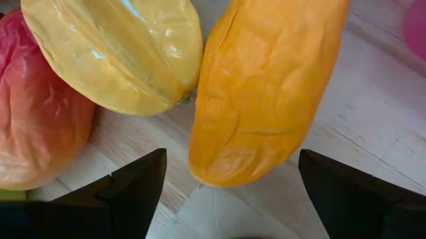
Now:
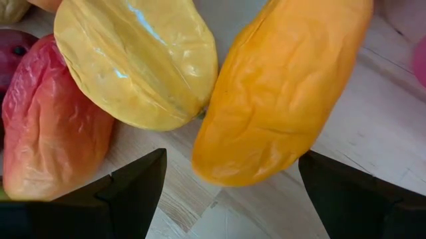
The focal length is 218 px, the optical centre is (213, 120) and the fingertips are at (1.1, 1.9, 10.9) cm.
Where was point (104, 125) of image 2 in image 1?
[84, 108]
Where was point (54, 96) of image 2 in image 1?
[25, 77]
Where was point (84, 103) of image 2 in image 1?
[60, 85]
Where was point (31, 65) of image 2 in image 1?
out of view
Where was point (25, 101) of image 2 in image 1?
out of view
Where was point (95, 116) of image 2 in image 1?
[73, 99]
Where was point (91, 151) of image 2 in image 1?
[71, 136]
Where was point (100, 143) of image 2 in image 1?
[81, 128]
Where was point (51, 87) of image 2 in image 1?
[21, 67]
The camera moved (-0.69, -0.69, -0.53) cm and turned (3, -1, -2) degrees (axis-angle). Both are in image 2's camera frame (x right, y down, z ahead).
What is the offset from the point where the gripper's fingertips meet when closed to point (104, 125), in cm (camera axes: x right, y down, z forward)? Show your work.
In image 1: (84, 108)
Lens distortion: small
Corrected for the turn = (84, 108) rotated by (-3, 1, 2) degrees = (90, 115)
Disparity in x = 90 - 104 = -14 px
Pixels from centre = 90 - 213 = -123 px
Depth = (focal length * move right - pixels from centre * move ahead) / disparity = (218 * (-0.69) - (-123) * (-0.53)) / (-14) = (-150.42 - 65.19) / (-14) = -215.61 / (-14) = 15.4 cm
Right of the camera = (x - centre x) * depth / focal length = (104 - 213) * 15.4 / 218 = -7.7 cm
Down from the camera = (y - centre y) * depth / focal length = (125 - 120) * 15.4 / 218 = 0.4 cm
From the fingertips = (right, down, depth) - fingertips = (-7.7, 0.4, 15.4) - (1.1, 1.9, 10.9) = (-8.8, -1.5, 4.5) cm
If I closed now, would that point be between the fingertips? no
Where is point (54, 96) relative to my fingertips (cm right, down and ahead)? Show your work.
In image 1: (25, 77)
Lens distortion: small
Corrected for the turn = (25, 77) rotated by (-3, 1, 2) degrees = (35, 83)
Disparity in x = 35 - 54 = -19 px
Pixels from centre = 35 - 213 = -178 px
Depth = (focal length * move right - pixels from centre * move ahead) / disparity = (218 * (-0.69) - (-178) * (-0.53)) / (-19) = (-150.42 - 94.34) / (-19) = -244.76 / (-19) = 12.9 cm
Right of the camera = (x - centre x) * depth / focal length = (54 - 213) * 12.9 / 218 = -9.4 cm
Down from the camera = (y - centre y) * depth / focal length = (96 - 120) * 12.9 / 218 = -1.4 cm
From the fingertips = (right, down, depth) - fingertips = (-9.4, -1.4, 12.9) - (1.1, 1.9, 10.9) = (-10.5, -3.3, 2.0) cm
If I closed now, would that point be between the fingertips? no
